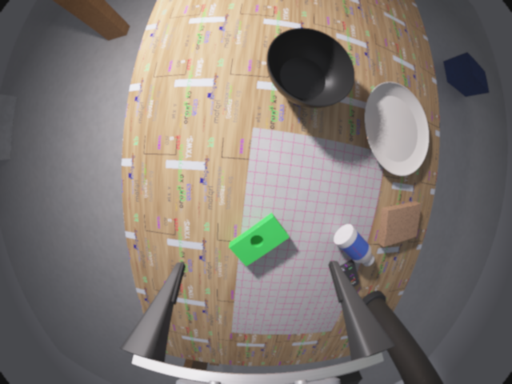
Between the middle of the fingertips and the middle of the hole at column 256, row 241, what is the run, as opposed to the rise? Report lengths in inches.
3.3 inches
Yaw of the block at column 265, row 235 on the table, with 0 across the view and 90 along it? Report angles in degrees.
37 degrees
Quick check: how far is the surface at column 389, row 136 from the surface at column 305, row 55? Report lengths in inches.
9.6 inches
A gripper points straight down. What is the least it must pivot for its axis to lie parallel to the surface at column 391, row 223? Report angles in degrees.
90 degrees
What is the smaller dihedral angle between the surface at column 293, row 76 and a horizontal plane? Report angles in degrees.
0 degrees
